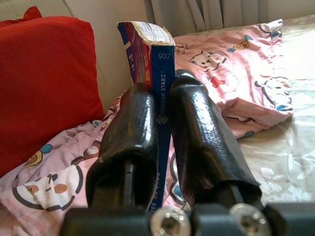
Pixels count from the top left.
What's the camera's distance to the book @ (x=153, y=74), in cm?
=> It's about 7.8 centimetres away.
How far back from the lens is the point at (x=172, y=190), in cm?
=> 47.2 centimetres or so.
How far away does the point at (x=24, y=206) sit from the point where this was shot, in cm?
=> Looks like 43.8 centimetres.
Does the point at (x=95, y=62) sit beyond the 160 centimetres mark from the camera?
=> No
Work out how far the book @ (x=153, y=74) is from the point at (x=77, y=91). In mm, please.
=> About 710 millimetres apart.
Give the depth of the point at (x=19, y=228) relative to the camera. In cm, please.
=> The depth is 42.0 centimetres.
